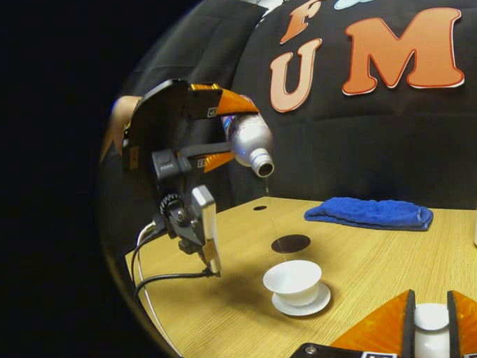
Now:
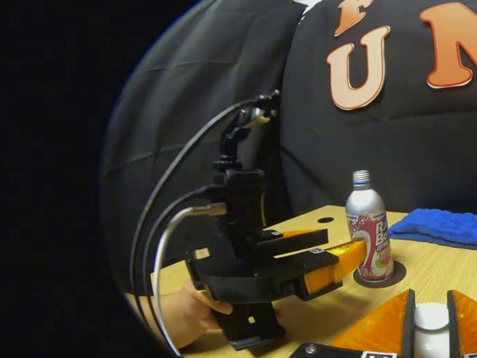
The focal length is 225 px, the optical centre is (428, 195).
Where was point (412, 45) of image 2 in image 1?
[338, 55]
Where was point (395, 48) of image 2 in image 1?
[323, 58]
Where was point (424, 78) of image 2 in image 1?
[340, 86]
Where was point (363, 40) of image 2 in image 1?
[299, 50]
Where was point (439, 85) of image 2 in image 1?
[350, 93]
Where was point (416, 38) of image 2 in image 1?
[342, 48]
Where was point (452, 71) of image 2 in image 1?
[361, 80]
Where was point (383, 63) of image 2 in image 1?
[311, 72]
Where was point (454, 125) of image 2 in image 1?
[361, 126]
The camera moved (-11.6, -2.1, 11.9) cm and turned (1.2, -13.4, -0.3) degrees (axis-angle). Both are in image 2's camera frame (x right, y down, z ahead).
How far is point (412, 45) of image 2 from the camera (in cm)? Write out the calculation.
In image 1: (338, 55)
Lens distortion: too large to triangulate
Depth by eye ~ 51.0 cm
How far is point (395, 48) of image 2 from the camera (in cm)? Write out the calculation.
In image 1: (323, 58)
Lens distortion: too large to triangulate
Depth by eye ~ 53.8 cm
